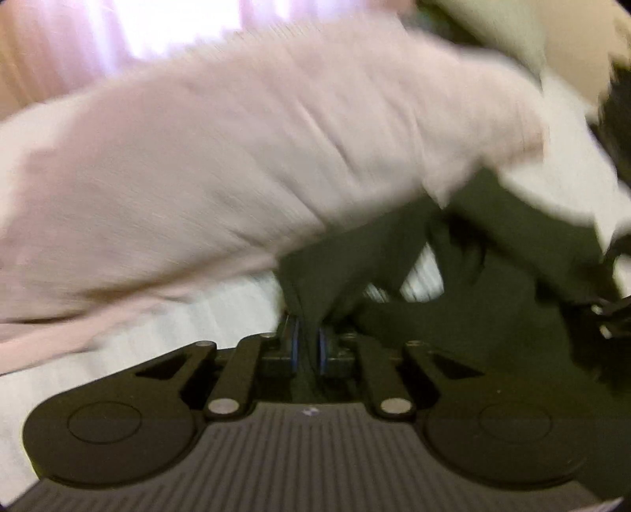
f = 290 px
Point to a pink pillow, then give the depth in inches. (236, 157), 8.3 inches
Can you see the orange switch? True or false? false
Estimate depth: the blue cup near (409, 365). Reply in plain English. I'd need a view that shows the blue cup, and this one doesn't.
